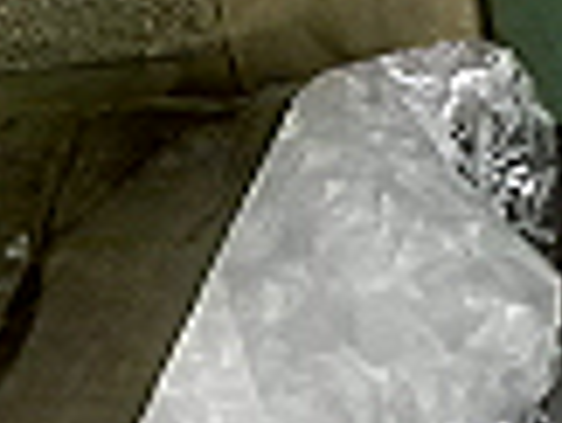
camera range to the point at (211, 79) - 0.747 m.
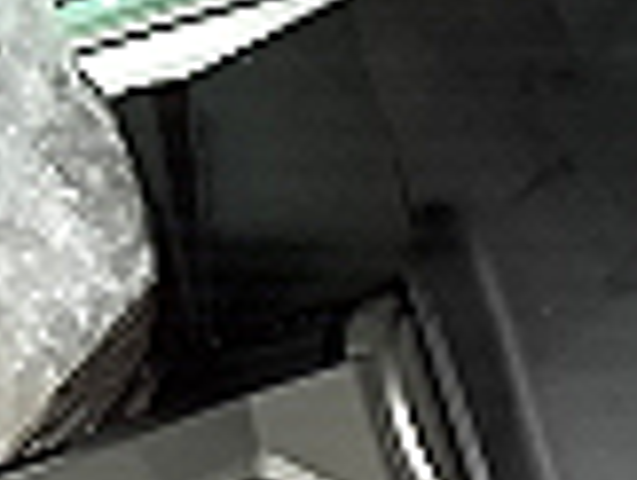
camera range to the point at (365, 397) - 0.357 m.
